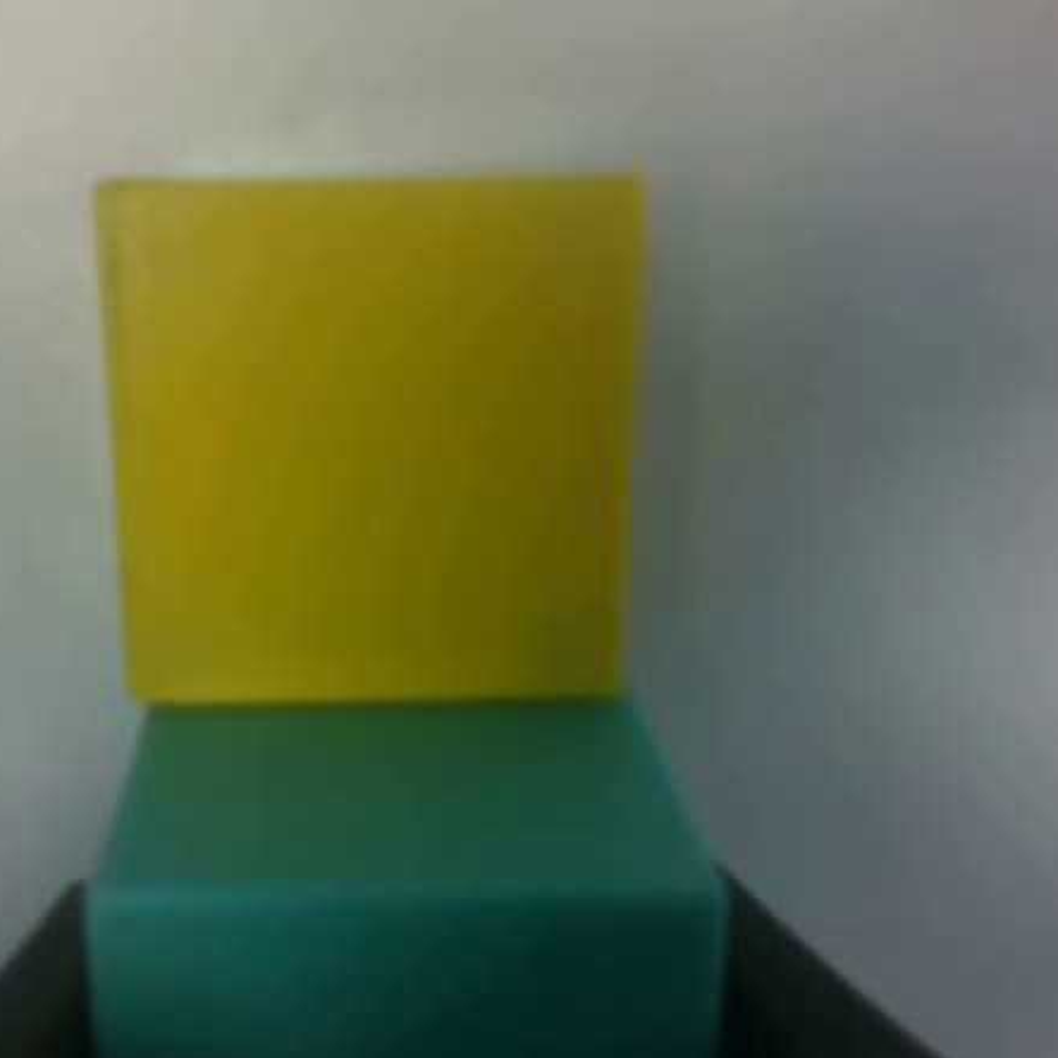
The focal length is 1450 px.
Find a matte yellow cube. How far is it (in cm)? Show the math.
Pixel: (371, 376)
Opposite edges: (369, 183), (377, 699)
Span in pixels = √((377 - 369)² + (699 - 183)²) = 516 px
Physical span ≈ 4.0 cm
Depth = focal length · physical span / span in pixels = 1450 · 4.0 / 516 = 11.2 cm
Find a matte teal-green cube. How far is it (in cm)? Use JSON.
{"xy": [466, 980], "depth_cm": 10.4}
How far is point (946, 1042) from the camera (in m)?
0.101
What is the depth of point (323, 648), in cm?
11.5
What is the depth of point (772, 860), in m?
0.161
